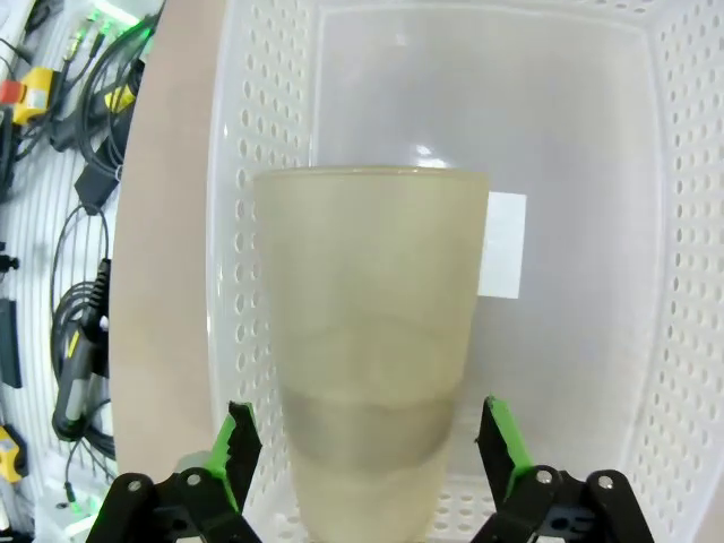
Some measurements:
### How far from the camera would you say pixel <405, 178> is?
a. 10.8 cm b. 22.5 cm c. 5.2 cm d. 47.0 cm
a. 10.8 cm

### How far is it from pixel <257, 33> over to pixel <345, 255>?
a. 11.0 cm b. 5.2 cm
a. 11.0 cm

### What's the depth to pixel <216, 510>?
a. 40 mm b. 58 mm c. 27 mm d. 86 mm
d. 86 mm

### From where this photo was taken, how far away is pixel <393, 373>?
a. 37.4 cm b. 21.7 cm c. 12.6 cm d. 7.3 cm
c. 12.6 cm

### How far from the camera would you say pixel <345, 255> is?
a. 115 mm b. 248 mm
a. 115 mm

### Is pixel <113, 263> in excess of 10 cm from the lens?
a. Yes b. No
a. Yes

